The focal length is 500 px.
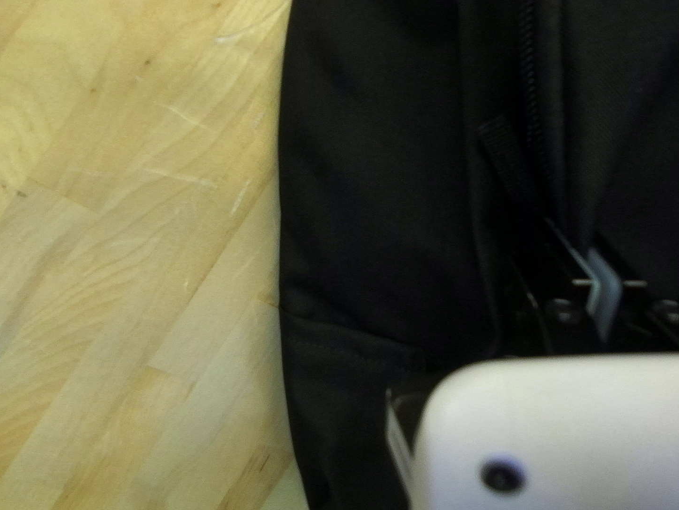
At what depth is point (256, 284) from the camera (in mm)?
264

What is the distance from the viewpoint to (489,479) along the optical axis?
0.225 ft

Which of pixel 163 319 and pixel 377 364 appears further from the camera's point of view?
pixel 163 319

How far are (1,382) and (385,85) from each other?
0.209 metres

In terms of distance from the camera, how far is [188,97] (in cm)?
22.1

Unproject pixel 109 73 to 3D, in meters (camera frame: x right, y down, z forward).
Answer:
(-0.094, -0.074, 0.205)

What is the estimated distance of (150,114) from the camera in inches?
8.51

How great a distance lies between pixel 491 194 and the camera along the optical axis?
160 millimetres

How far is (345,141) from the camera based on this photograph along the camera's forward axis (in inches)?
7.80

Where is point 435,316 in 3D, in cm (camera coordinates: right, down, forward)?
(4.0, 2.5, 20.2)

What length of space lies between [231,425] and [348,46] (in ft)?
0.690

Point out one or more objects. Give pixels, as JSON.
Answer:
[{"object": "zipper", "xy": [531, 85]}]

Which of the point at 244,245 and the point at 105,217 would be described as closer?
the point at 105,217

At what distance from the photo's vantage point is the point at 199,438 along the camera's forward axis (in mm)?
278

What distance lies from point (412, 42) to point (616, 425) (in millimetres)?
156

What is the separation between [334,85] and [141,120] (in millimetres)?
85

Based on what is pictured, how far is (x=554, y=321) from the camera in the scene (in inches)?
4.54

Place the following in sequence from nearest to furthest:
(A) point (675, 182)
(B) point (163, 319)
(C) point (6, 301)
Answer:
(A) point (675, 182), (C) point (6, 301), (B) point (163, 319)
